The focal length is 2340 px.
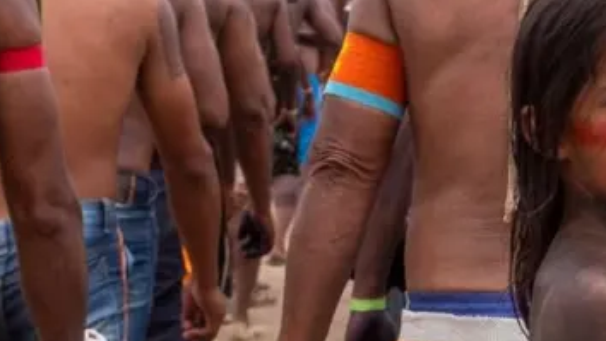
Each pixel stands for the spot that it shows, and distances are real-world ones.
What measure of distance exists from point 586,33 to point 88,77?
2.46m

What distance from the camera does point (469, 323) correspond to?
3.58 metres

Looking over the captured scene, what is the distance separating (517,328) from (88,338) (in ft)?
2.95

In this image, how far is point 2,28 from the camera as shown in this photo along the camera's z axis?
362cm

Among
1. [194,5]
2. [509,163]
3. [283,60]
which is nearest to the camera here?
[509,163]

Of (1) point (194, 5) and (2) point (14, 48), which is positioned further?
(1) point (194, 5)

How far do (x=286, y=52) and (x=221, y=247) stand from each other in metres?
3.22

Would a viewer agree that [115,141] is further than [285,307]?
Yes

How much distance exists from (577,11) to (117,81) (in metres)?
2.50

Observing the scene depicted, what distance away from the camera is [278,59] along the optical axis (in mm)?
10173

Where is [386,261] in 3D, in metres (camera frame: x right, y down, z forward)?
(0.15, 0.17, 4.31)

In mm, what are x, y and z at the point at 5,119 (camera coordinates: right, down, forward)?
(-470, -81, 3704)

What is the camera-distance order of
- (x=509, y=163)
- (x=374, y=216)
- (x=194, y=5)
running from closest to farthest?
(x=509, y=163) → (x=374, y=216) → (x=194, y=5)

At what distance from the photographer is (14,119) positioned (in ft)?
12.2

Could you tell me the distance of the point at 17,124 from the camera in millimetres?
3714

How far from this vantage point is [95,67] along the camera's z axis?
16.5 feet

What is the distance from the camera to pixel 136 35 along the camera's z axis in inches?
202

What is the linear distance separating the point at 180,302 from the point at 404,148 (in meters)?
2.02

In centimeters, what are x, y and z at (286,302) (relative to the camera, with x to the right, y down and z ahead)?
(-3, 22, 386)

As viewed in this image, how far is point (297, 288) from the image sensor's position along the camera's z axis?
12.6ft

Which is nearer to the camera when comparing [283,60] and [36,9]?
[36,9]

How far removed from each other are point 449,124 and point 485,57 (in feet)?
0.39

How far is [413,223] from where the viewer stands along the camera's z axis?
12.1ft
